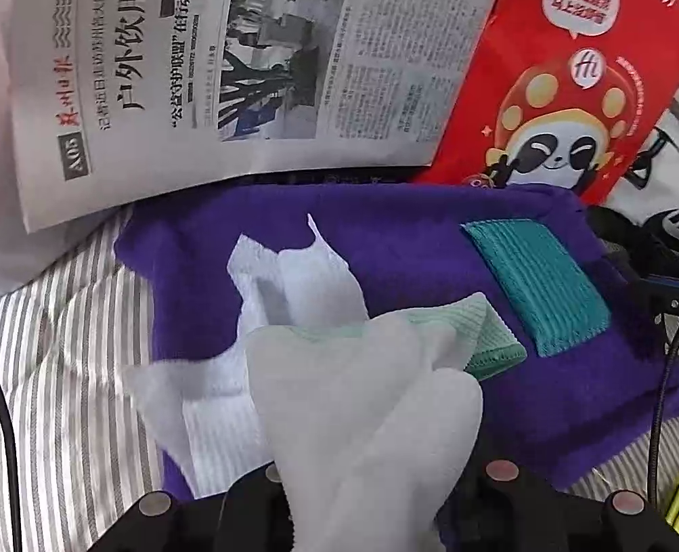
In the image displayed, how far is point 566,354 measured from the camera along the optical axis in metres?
0.254

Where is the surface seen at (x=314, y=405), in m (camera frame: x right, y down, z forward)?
(-0.005, 0.025, 0.078)

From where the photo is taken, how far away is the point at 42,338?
0.193 meters

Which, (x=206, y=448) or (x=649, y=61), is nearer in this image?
(x=206, y=448)

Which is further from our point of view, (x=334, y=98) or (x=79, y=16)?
(x=334, y=98)

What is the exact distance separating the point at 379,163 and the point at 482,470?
0.750ft

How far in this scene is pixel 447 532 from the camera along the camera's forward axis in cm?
7.3

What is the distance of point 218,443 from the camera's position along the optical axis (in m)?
0.139

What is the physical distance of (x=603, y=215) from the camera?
37.0cm

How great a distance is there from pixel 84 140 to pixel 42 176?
26mm

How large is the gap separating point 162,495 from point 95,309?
179 mm

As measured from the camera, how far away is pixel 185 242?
220 millimetres

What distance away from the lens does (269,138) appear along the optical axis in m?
0.232

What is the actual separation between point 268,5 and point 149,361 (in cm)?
19.5

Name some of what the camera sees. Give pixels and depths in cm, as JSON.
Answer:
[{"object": "purple towel", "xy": [416, 250], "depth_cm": 28.6}, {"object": "crumpled white tissue", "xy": [288, 290], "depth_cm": 22.3}, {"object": "red panda paper bag", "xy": [572, 74], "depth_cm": 24.8}, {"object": "newspaper", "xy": [260, 19], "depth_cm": 18.5}, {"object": "mint green cuff", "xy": [499, 344], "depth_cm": 12.2}, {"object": "teal knitted cloth", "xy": [538, 284], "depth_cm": 26.6}]

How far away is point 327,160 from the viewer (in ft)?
0.844

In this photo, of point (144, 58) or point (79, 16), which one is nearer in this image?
point (79, 16)

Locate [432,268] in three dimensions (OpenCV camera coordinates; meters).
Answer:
(0.063, -0.005, 0.280)
